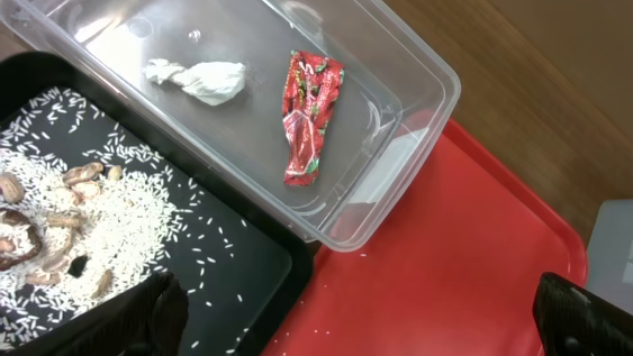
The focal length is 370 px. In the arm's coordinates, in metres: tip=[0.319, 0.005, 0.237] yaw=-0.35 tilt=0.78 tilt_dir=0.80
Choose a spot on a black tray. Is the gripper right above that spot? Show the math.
Black tray: at (265, 274)
Spot straight below the gripper: (253, 263)
Offset right in the picture ≈ 0.012 m
Offset up in the picture ≈ -0.009 m
Picture right, in the arm's axes = (cos(yaw), sin(yaw)) = (cos(-0.35), sin(-0.35)) = (0.939, -0.343)
Picture up, in the arm's axes = (-sin(yaw), cos(yaw)) = (0.343, 0.939)
Move = offset right × picture right + offset up × picture up = 0.012 × (0.939, -0.343) + (-0.009) × (0.343, 0.939) = (0.008, -0.013) m
Target = tip + move = (0.319, 0.005) + (0.008, -0.013) = (0.327, -0.008) m
Length of the move = √(0.008² + (-0.013)²) = 0.015 m
Lined up (within 0.02 m)? 0.015 < 0.02, so yes
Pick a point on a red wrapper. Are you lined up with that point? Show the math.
Red wrapper: at (316, 75)
Spot straight below the gripper: (253, 263)
Offset right in the picture ≈ 0.046 m
Offset up in the picture ≈ 0.180 m
Picture right, in the arm's axes = (cos(yaw), sin(yaw)) = (cos(-0.35), sin(-0.35)) = (0.939, -0.343)
Picture up, in the arm's axes = (-sin(yaw), cos(yaw)) = (0.343, 0.939)
Move = offset right × picture right + offset up × picture up = 0.046 × (0.939, -0.343) + 0.180 × (0.343, 0.939) = (0.105, 0.153) m
Target = tip + move = (0.319, 0.005) + (0.105, 0.153) = (0.424, 0.158) m
Length of the move = √(0.105² + 0.153²) = 0.186 m
Lined up (within 0.02 m)? 0.186 ≥ 0.02, so no
